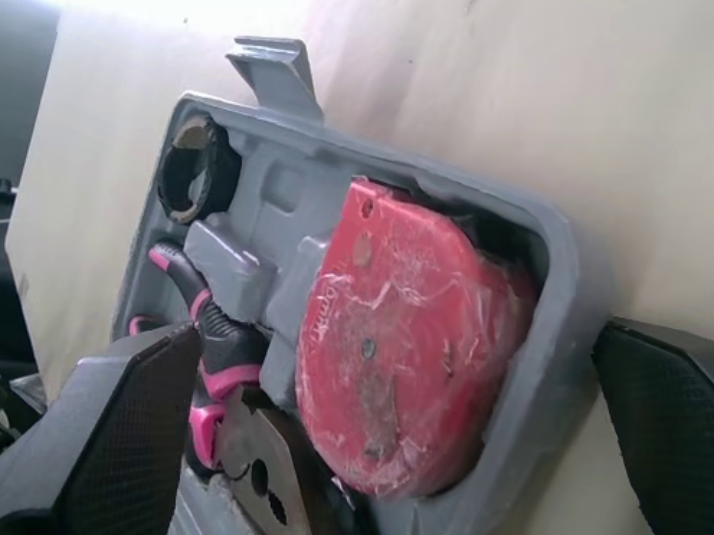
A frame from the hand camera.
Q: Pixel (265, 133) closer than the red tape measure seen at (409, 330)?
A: No.
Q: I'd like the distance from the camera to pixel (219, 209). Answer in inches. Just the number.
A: 8.0
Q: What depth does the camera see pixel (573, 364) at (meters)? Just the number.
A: 0.093
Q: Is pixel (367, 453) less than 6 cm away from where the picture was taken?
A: No.
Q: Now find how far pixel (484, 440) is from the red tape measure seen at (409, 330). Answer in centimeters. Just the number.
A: 2.2
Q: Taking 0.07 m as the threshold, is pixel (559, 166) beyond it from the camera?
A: Yes.
